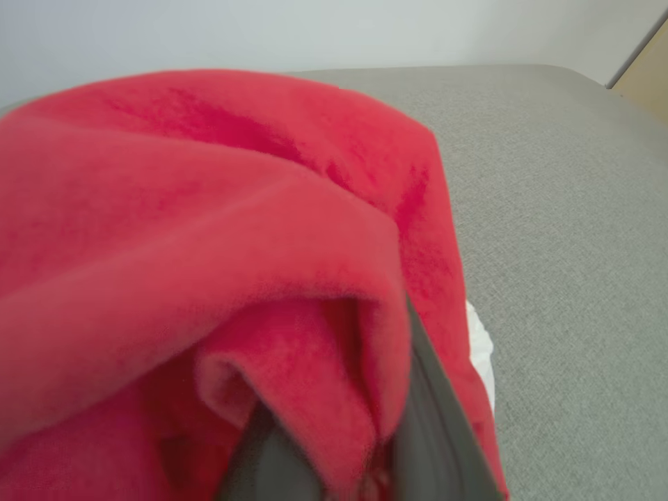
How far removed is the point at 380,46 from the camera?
48.0 cm

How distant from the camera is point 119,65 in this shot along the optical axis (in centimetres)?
34.0

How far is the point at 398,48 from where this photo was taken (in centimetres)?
49.4

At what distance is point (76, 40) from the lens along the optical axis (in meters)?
0.307

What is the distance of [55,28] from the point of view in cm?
29.1

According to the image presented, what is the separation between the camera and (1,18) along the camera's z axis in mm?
265

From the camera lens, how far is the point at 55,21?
0.941ft

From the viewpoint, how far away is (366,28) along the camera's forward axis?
448 millimetres
